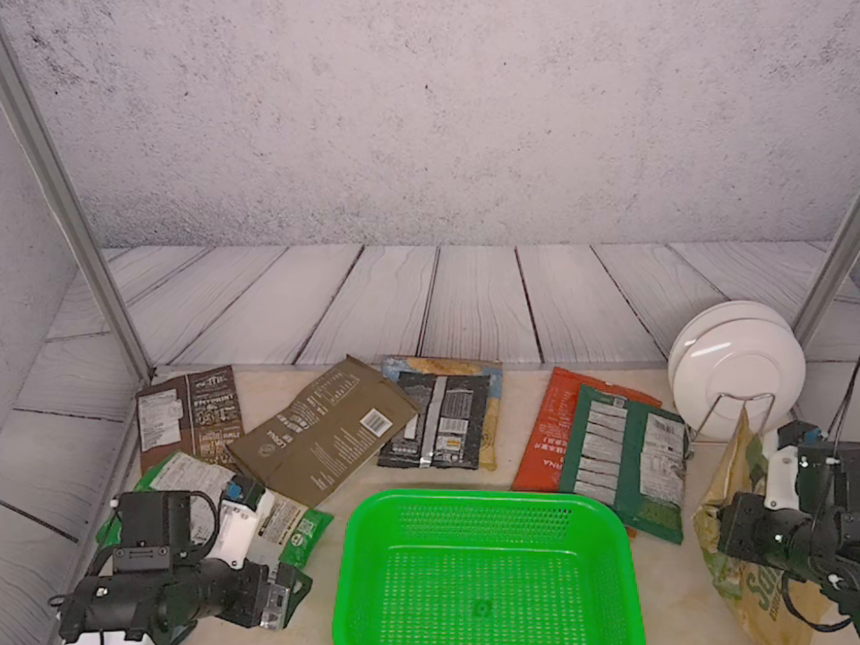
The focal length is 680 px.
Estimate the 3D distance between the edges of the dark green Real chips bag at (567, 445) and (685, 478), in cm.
18.8
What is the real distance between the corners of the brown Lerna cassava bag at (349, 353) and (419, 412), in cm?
18.6
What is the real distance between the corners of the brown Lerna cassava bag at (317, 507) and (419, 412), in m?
0.224
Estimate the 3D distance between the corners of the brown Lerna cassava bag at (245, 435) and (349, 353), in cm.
23.0
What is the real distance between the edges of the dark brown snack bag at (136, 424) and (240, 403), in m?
0.172
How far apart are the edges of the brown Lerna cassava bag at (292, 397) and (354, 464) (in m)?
0.165
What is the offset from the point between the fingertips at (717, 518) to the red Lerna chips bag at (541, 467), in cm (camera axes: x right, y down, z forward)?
-14.4, -3.4, 31.6
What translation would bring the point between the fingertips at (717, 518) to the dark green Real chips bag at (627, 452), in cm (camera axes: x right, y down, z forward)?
-0.5, -5.8, 32.3
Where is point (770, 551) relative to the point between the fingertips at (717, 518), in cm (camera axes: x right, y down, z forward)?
-0.7, 1.1, -13.0
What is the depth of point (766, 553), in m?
0.636
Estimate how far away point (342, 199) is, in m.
1.019
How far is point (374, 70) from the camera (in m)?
0.881
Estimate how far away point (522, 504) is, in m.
0.937
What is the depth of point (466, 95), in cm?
90.5
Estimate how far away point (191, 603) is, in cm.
63.1
